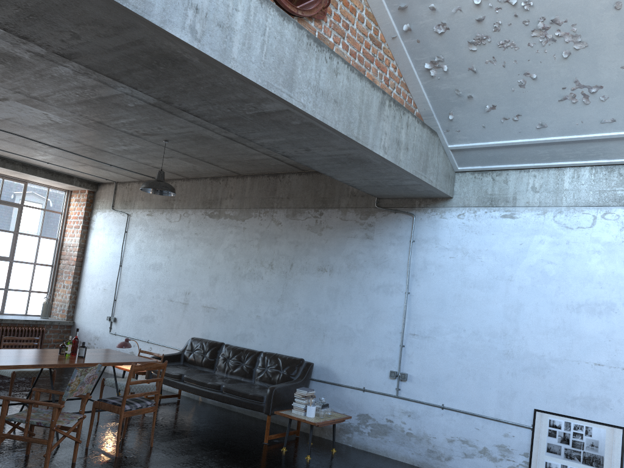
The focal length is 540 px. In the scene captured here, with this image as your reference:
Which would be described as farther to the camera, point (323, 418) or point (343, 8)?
point (323, 418)

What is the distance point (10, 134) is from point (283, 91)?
6234 mm

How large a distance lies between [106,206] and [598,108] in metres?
9.63

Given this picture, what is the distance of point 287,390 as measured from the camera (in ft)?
23.7

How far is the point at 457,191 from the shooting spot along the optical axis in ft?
23.1

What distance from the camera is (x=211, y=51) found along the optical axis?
11.9 ft

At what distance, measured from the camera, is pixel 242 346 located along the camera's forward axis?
874 cm

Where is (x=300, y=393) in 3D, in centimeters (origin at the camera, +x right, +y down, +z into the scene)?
(-15, 203, 689)

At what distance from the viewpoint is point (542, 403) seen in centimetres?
603

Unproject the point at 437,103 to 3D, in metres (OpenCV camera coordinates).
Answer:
(1.44, -1.50, 6.23)

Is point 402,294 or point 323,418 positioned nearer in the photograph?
point 323,418

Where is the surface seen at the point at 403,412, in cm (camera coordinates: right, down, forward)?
(118, 230, 696)

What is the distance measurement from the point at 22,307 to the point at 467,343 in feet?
31.2

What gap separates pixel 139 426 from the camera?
7075 mm

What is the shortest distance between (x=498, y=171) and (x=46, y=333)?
9477 mm

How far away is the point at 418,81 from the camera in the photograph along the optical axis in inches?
237

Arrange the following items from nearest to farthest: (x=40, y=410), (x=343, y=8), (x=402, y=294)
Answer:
(x=343, y=8) < (x=40, y=410) < (x=402, y=294)

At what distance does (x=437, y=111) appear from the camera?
6.33 metres

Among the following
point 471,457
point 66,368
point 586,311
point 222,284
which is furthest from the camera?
point 66,368

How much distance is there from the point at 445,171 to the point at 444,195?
32cm

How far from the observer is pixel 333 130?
191 inches

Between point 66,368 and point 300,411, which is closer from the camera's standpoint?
point 300,411

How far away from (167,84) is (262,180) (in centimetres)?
491
